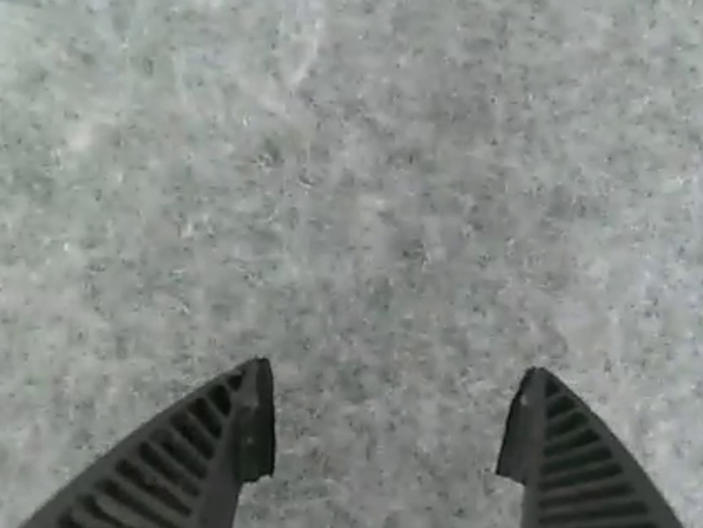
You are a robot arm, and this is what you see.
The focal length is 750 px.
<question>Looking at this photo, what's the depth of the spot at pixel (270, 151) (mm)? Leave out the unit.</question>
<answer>152</answer>
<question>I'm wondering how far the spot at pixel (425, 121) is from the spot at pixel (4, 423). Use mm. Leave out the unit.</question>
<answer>101</answer>
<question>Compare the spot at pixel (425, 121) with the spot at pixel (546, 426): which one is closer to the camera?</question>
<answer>spot at pixel (546, 426)</answer>
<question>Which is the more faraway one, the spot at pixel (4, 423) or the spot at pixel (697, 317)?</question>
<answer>spot at pixel (697, 317)</answer>
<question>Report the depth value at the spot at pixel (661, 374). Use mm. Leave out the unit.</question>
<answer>156</answer>
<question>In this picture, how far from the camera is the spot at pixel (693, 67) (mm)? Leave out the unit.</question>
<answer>171</answer>
